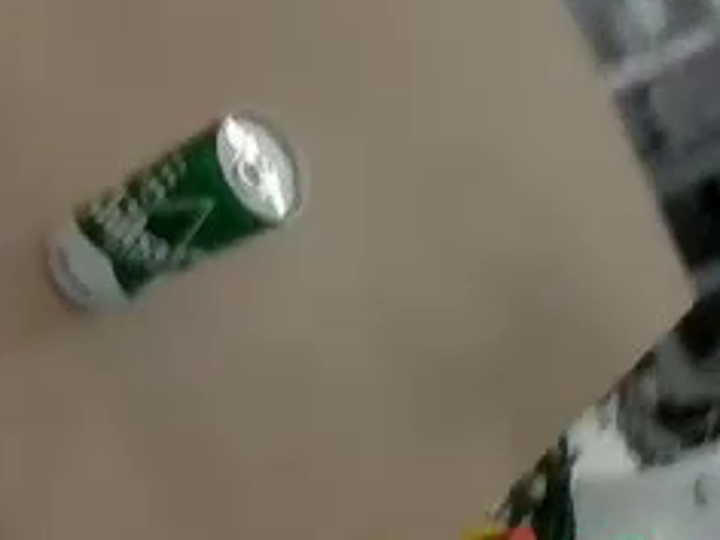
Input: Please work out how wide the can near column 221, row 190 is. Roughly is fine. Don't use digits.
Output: Forty-seven millimetres.
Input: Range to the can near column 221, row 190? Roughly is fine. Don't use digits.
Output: Four hundred forty-three millimetres.
